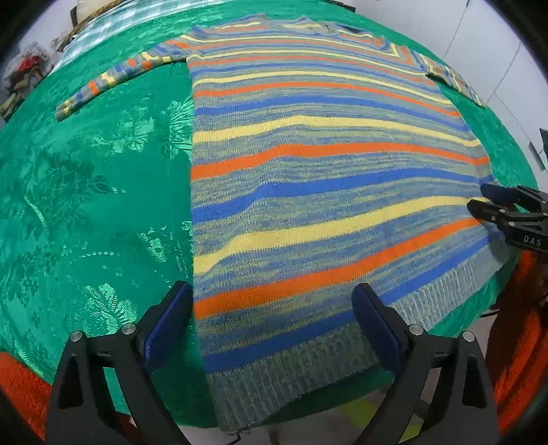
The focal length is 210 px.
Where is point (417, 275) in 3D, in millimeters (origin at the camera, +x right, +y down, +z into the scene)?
(89, 29, 103)

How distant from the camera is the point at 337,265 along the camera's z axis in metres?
0.103

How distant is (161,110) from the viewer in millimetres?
140

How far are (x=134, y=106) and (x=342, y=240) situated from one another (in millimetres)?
205

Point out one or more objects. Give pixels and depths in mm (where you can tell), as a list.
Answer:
- sweater (308, 191): 115 mm
- green cover (85, 191)

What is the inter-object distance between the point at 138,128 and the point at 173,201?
84 millimetres

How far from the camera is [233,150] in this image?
12.3 centimetres

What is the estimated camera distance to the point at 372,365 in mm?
84

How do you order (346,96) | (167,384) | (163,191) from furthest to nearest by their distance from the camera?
(346,96) > (163,191) > (167,384)

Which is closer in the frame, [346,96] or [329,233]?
[329,233]

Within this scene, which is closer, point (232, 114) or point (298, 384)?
point (298, 384)

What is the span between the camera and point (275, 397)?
3.03 inches

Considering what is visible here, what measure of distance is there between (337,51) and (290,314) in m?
0.310

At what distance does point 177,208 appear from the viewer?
110 mm

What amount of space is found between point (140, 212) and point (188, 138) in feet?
0.192

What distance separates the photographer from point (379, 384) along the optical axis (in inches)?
3.10

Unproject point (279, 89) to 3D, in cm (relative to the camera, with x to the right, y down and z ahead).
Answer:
(0.8, -11.3, 14.8)

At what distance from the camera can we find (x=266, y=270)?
0.098 m
